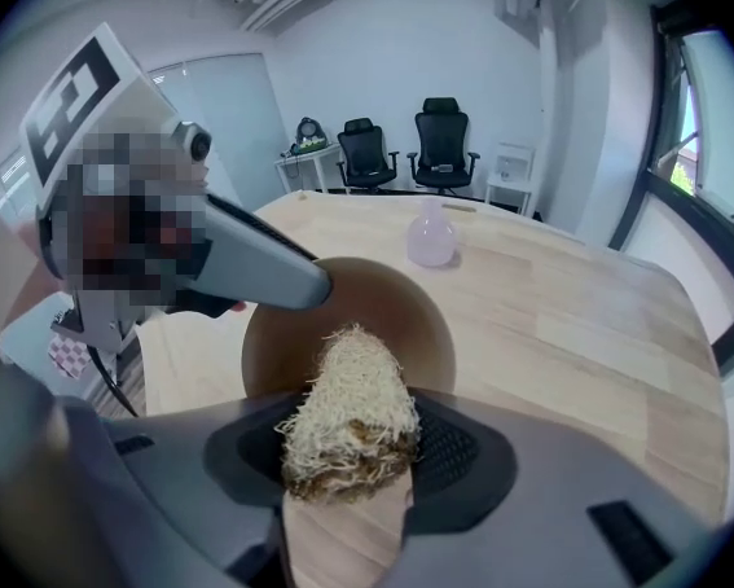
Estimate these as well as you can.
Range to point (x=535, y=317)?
20.4 cm

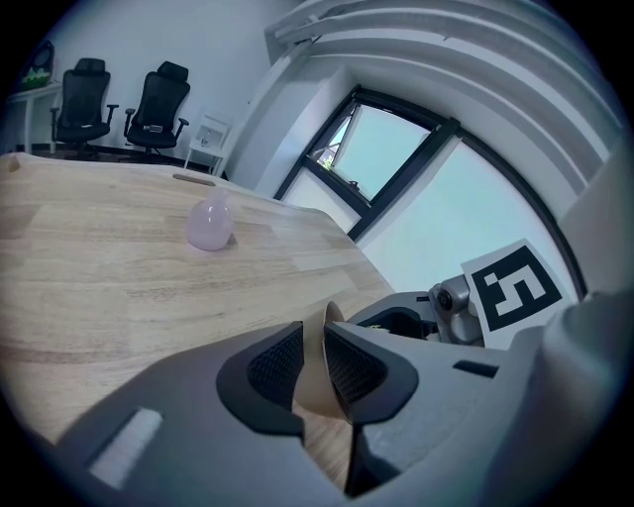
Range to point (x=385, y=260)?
101.1 cm

